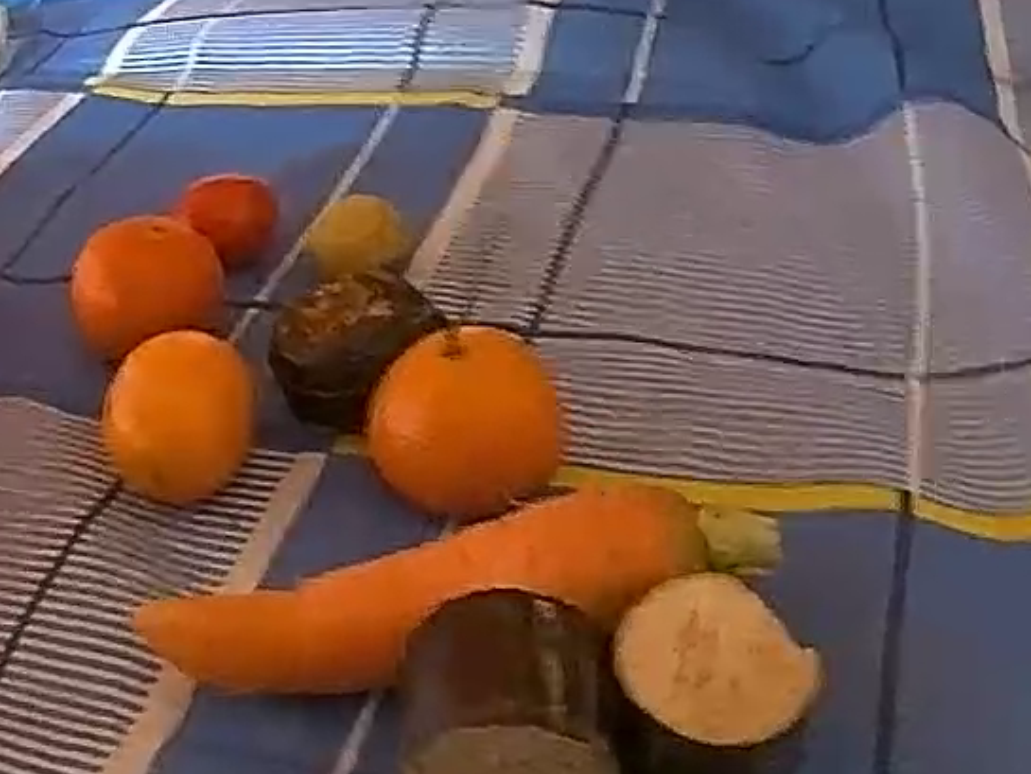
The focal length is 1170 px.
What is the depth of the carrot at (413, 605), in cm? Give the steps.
Real size: about 10.9 cm
Endpoints: (177, 667), (755, 517)
Size in pixels = sqrt((755 - 177)^2 + (667 - 517)^2) = 597 px
Distance = focal length * real size / size in pixels = 1170 * 10.9 / 597 = 21.4 cm
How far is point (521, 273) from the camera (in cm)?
30.1
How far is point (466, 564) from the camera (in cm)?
20.1
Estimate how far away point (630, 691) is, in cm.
18.3
